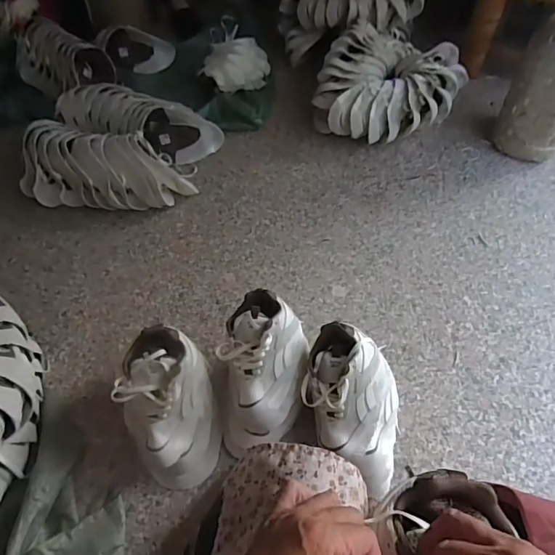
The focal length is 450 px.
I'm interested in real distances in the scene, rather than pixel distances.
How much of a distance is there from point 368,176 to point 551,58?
0.520m

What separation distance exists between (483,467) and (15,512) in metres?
0.803

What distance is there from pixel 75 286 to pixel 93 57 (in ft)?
2.896

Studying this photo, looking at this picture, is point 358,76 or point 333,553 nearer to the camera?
point 333,553

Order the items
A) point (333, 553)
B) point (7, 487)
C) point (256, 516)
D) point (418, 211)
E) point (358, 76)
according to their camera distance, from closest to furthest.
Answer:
point (333, 553) → point (256, 516) → point (7, 487) → point (418, 211) → point (358, 76)

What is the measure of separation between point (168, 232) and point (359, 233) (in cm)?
48.9

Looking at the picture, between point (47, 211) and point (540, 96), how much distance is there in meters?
1.343

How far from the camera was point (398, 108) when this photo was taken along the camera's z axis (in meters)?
1.297

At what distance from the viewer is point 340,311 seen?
1009 mm

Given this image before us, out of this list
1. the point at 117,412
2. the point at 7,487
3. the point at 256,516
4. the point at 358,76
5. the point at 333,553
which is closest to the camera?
the point at 333,553

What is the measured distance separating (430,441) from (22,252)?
40.53 inches

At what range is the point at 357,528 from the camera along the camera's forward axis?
316mm

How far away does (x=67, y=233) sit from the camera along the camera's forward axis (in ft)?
3.823

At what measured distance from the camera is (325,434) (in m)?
0.773

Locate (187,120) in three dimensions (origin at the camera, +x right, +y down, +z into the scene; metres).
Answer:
(-0.249, -0.432, 1.247)

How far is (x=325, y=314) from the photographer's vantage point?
3.293 feet

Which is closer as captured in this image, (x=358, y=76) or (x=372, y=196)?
(x=372, y=196)

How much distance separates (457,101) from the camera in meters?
1.513

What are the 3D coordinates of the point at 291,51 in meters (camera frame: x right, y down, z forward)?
(0.052, -0.826, 1.656)

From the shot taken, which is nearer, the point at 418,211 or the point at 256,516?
the point at 256,516

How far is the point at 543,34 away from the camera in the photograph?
1.132 metres

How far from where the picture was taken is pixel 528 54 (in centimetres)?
116.5

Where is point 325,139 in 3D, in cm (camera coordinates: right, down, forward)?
(14.5, -42.2, 137.9)
